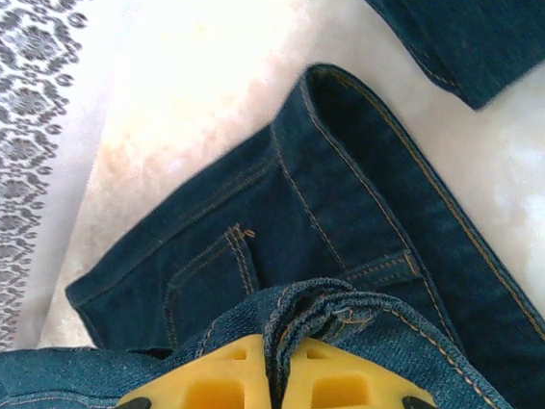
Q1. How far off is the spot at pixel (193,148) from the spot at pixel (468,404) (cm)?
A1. 23.6 cm

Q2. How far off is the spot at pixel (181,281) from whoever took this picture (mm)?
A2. 309 mm

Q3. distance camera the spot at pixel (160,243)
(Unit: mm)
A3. 325 mm

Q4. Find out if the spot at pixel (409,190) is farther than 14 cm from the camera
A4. Yes

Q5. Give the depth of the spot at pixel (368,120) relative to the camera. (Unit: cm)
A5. 18.2 cm

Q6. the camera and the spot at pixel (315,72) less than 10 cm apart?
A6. No

